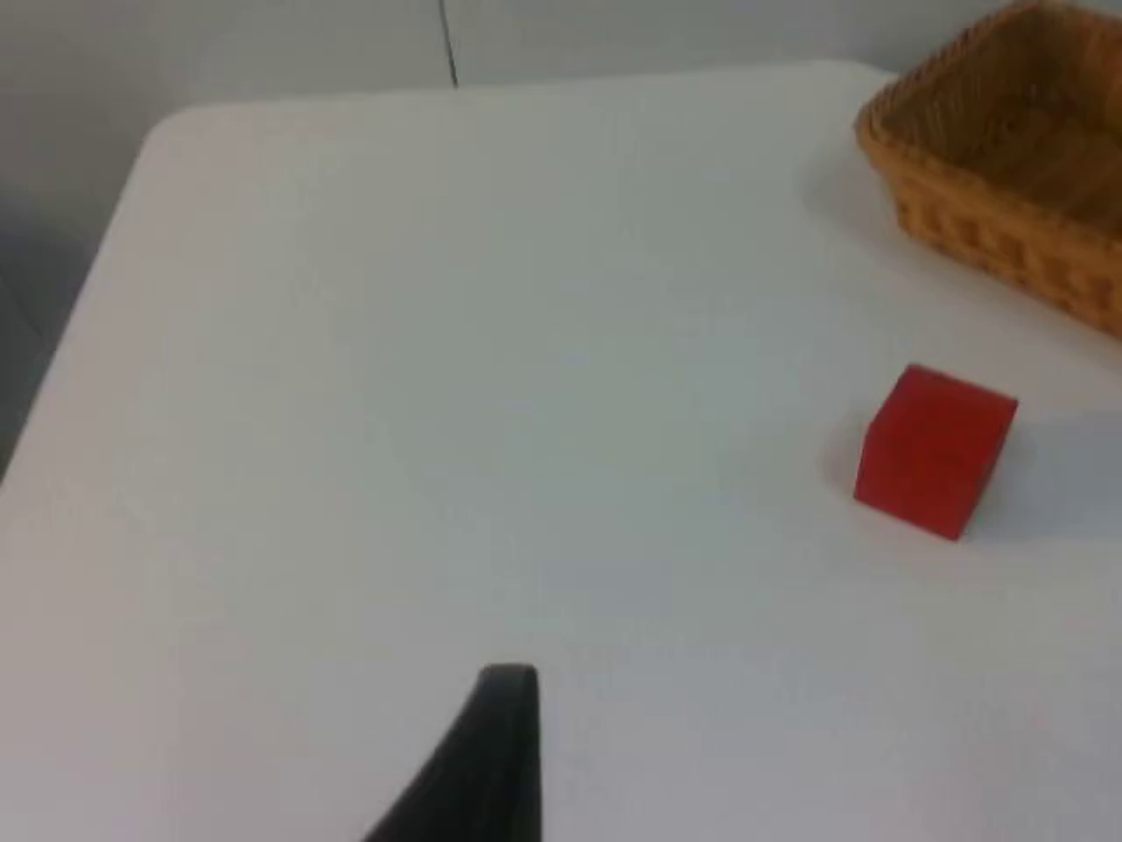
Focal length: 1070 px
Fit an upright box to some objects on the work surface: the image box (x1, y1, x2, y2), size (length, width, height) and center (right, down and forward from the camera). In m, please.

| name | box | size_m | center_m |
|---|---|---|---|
| red cube | [854, 365, 1019, 540] | [0.050, 0.048, 0.050] | [0.166, 0.017, 0.481] |

